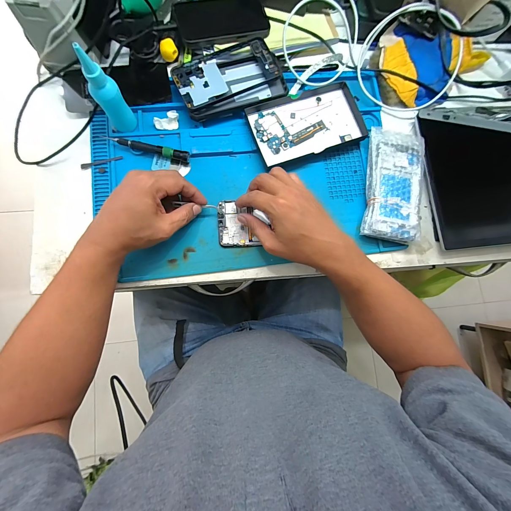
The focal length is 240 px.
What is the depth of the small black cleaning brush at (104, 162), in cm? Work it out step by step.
Opposite edges: (80, 167), (122, 158)
Real size across the view ≈ 6.6 cm
Apparent size = √((122 - 80)² + (167 - 158)²) = 43 px
Distance = focal length · real size / apparent size = 240 · 6.6 / 43 = 36.8 cm
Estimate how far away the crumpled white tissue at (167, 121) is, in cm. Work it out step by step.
Opposite edges: (153, 120), (178, 120)
Real size across the view ≈ 4.0 cm
Apparent size = 178 - 153 = 25 px
Distance = focal length · real size / apparent size = 240 · 4.0 / 25 = 38.4 cm
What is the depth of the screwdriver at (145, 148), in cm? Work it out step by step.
Opposite edges: (100, 136), (190, 155)
Real size across the view ≈ 13.9 cm
Apparent size = √((190 - 100)² + (155 - 136)²) = 92 px
Distance = focal length · real size / apparent size = 240 · 13.9 / 92 = 36.3 cm
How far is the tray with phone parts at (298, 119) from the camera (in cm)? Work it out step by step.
Opposite edges: (254, 139), (357, 108)
Real size across the view ≈ 17.4 cm
Apparent size = √((357 - 254)² + (139 - 108)²) = 108 px
Distance = focal length · real size / apparent size = 240 · 17.4 / 108 = 38.7 cm
